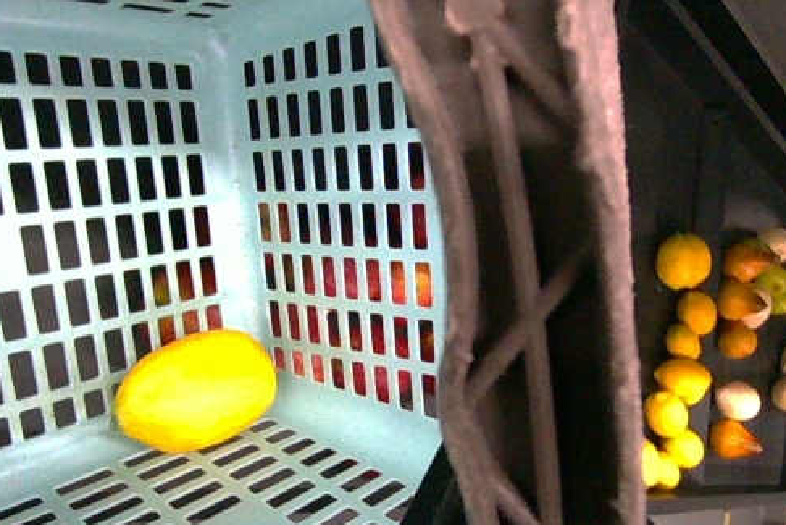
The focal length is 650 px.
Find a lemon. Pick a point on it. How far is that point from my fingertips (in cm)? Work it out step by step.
Where the fingertips would meet: pixel (502, 427), depth ≈ 10.2 cm
Lemon: pixel (196, 390), depth ≈ 31.3 cm
Forward = object depth - fingertip depth = 31.3 - 10.2 = 21.1 cm
Right of the fingertips ≈ -13.1 cm
Down from the fingertips ≈ 2.7 cm
Straight-line distance = √(forward² + right² + down²) = √(21.1² + (-13.1)² + 2.7²) = 25.0 cm
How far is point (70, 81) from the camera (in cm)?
27.8
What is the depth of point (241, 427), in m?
0.331
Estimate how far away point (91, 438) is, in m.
0.307
